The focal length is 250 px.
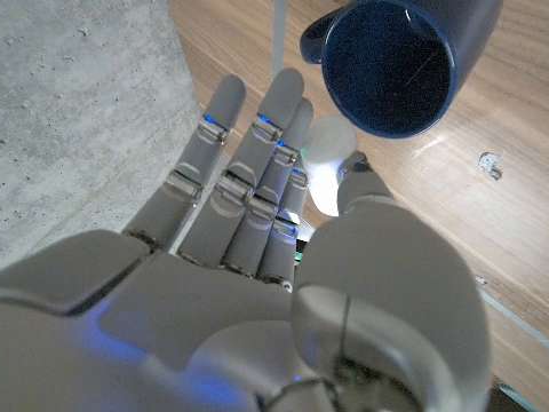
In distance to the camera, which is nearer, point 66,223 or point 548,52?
point 548,52

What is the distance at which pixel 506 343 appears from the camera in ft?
1.603

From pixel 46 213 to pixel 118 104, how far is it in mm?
228

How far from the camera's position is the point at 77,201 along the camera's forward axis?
512 mm

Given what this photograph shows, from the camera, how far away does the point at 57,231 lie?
51.5cm

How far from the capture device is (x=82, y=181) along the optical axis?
1.622 feet

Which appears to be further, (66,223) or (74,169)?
(66,223)

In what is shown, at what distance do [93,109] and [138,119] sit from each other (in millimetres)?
93

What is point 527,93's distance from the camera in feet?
0.638

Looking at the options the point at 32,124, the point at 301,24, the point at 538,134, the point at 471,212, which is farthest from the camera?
the point at 32,124

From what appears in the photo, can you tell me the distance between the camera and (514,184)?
0.252m

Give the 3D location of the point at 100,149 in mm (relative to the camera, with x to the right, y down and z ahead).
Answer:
(-327, -98, 485)

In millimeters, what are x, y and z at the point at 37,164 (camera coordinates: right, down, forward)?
(-373, -60, 407)

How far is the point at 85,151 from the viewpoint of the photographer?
46.3 centimetres

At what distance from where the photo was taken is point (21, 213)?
43.5 cm

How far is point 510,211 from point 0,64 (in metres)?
0.607

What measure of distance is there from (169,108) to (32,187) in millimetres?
276

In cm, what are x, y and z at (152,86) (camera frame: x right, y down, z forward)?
(-23.4, -21.2, 49.7)

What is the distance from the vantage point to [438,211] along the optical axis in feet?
1.150

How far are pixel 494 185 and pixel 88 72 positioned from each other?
55.4 cm

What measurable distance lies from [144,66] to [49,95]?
15.1 cm

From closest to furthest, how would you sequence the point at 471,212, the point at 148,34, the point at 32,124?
the point at 471,212, the point at 32,124, the point at 148,34

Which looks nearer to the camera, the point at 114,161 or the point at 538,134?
the point at 538,134
